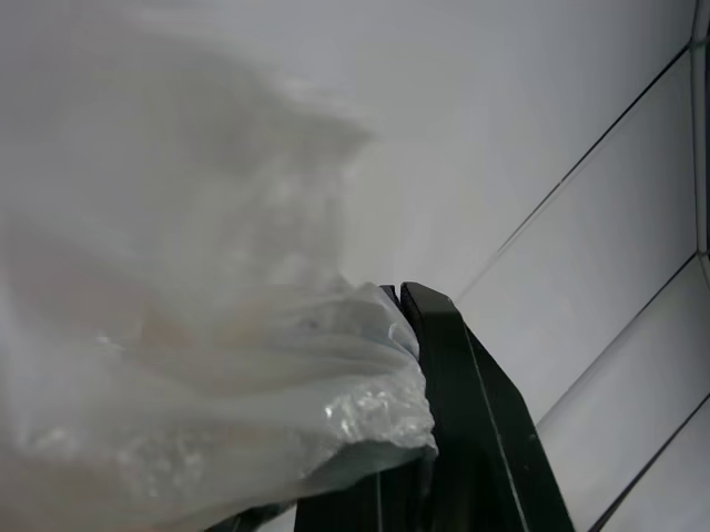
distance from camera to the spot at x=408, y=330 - 7.3 cm
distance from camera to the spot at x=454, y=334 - 7.4 cm
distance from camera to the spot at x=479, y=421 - 6.0 cm
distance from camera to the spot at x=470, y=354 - 7.0 cm
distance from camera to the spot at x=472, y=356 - 7.0 cm
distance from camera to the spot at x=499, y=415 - 6.1 cm
